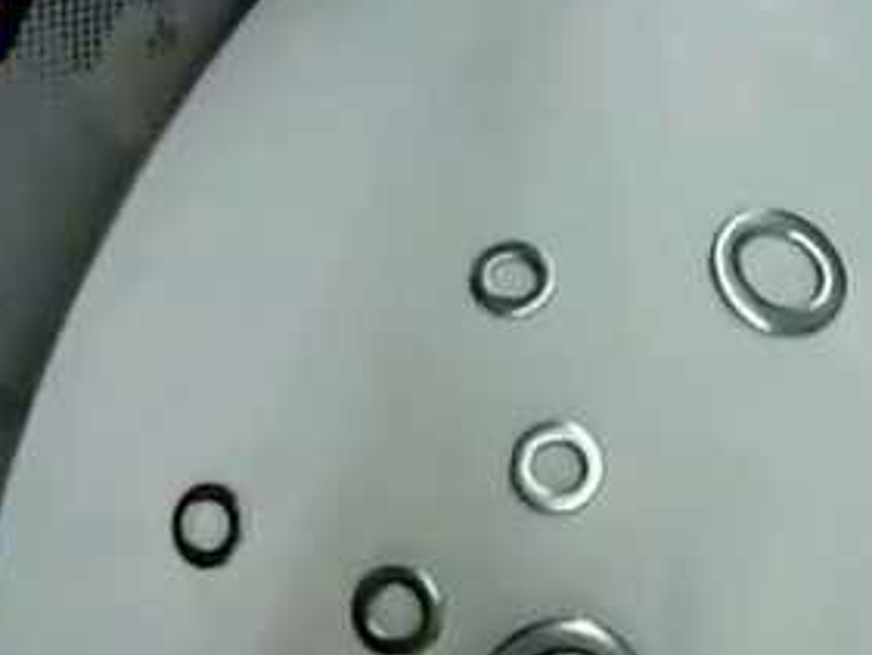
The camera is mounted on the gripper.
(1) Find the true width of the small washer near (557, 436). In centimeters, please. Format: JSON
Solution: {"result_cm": 1.9}
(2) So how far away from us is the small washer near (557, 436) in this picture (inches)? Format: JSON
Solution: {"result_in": 5.5}
